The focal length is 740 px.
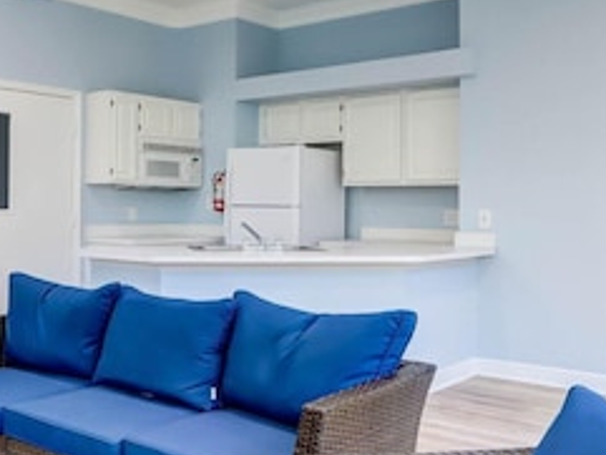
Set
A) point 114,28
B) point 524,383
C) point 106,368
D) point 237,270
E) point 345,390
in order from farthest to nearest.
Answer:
point 114,28, point 524,383, point 237,270, point 106,368, point 345,390

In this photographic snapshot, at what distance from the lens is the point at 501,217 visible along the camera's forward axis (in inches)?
203

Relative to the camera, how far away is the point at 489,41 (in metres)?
5.17

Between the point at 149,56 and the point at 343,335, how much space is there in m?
4.75

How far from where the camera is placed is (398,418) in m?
2.28

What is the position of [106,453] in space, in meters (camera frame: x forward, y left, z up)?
(2.26, 0.62, -0.70)

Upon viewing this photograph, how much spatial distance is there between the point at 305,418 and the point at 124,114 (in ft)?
14.6

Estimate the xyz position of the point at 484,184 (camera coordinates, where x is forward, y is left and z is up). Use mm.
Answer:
(5219, -1208, 300)

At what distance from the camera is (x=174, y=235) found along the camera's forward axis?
6.73 metres

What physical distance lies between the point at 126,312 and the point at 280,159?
10.3 feet

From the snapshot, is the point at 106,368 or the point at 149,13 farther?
the point at 149,13

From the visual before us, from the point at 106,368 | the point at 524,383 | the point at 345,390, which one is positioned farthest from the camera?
the point at 524,383

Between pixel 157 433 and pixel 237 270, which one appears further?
pixel 237 270

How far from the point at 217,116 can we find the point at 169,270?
268cm

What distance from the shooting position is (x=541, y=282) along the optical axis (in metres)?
5.00

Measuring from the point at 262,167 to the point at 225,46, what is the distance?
1.32 m

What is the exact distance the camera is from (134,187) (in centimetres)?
632

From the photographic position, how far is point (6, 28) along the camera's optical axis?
5.20m

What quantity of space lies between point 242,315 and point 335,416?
740 mm

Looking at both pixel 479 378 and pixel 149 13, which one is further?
pixel 149 13

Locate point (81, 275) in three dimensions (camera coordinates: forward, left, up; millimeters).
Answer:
(5855, 1821, -388)

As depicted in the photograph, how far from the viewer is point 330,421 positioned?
1931 mm

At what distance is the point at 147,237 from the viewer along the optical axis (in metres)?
6.46
